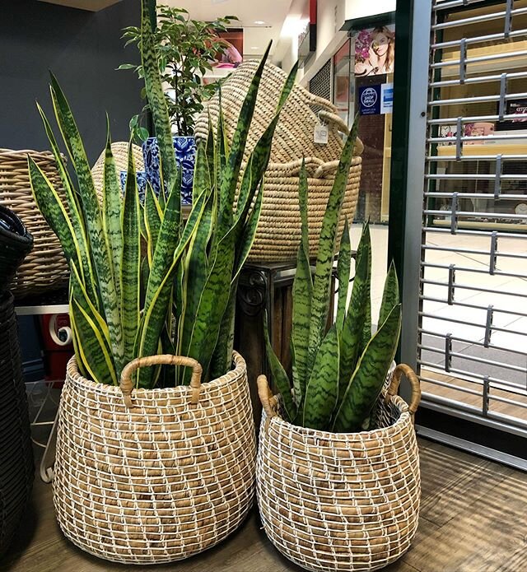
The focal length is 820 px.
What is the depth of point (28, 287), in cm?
205.9
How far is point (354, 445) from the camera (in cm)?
163.9
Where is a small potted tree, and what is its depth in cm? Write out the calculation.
Pixel: (180, 84)
Edges: (157, 194), (187, 11)
Span in pixels = √((187 - 157)² + (194 - 11)²) = 185 px
Actual span ≈ 53.7 cm
Distance from the camera = focal length × actual span / span in pixels = 820 × 53.7 / 185 = 238.0 cm
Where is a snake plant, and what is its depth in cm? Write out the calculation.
Pixel: (351, 341)
Edges: (333, 430), (356, 121)
Span in pixels = √((356 - 333)² + (430 - 121)²) = 310 px
Actual span ≈ 65.9 cm
Distance from the camera = focal length × actual span / span in pixels = 820 × 65.9 / 310 = 174.3 cm
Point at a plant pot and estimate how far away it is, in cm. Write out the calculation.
Pixel: (154, 464)
Edges: (55, 509), (251, 420)
Span in pixels = √((251 - 55)² + (509 - 420)²) = 215 px
Actual span ≈ 44.8 cm
Distance from the camera = focal length × actual span / span in pixels = 820 × 44.8 / 215 = 170.9 cm
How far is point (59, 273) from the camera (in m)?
2.114
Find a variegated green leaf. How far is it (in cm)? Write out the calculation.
Pixel: (90, 220)
Edges: (53, 76), (120, 368)
Span in pixels = √((120 - 53)² + (368 - 76)²) = 300 px
Actual span ≈ 62.3 cm
Distance from the camera = focal length × actual span / span in pixels = 820 × 62.3 / 300 = 170.3 cm
